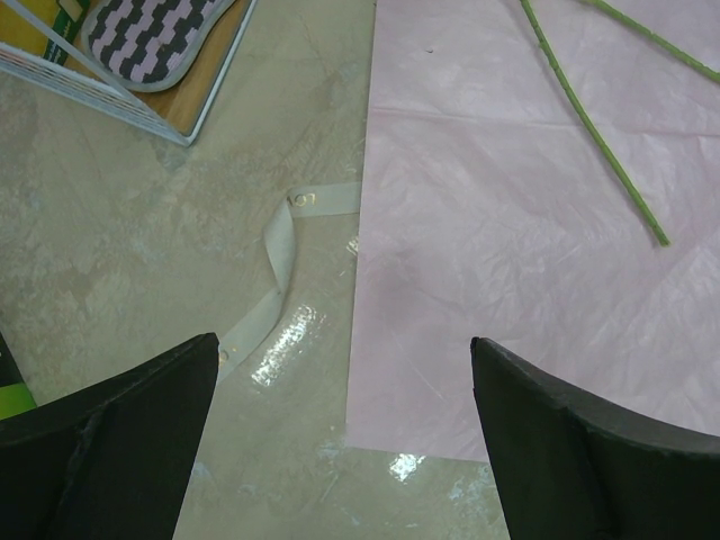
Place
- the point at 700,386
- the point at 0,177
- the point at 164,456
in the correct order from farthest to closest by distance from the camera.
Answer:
the point at 0,177 > the point at 700,386 > the point at 164,456

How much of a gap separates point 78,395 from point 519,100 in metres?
0.356

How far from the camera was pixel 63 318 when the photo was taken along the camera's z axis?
35.5 cm

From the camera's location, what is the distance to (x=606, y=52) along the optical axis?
34.8cm

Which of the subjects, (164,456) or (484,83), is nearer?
(164,456)

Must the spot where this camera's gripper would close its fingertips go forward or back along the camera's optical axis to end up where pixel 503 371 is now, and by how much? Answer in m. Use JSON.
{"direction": "back", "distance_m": 0.033}

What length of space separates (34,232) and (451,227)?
0.343 m

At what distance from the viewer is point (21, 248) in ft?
1.178

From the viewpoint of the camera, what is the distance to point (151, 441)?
101mm

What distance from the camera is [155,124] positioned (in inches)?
13.01

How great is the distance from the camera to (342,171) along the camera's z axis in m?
0.353

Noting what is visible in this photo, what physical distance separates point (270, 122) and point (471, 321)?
0.746ft

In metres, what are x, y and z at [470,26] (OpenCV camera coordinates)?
(0.084, -0.201, 0.354)

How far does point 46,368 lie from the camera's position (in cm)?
35.3

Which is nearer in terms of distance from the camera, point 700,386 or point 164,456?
point 164,456

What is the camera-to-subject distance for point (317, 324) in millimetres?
348

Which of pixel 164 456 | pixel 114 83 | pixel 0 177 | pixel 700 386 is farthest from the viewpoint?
pixel 0 177

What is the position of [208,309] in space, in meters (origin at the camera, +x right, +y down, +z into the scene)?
(-0.127, 0.029, 0.351)

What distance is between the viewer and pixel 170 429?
0.111m

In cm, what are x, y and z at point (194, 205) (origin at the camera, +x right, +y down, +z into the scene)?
(-14.1, -5.6, 35.6)

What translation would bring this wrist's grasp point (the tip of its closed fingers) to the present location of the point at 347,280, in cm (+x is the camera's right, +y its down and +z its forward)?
(-0.8, -1.9, 20.0)

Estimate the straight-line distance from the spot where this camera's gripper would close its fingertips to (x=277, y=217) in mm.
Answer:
207

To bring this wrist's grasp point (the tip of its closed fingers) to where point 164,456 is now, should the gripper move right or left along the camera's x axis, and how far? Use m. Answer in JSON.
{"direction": "left", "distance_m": 0.042}

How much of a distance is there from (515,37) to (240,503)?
1.421ft

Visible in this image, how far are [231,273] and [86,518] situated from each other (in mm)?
284

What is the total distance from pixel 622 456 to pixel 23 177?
17.88 inches

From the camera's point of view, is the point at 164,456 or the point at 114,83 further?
the point at 114,83
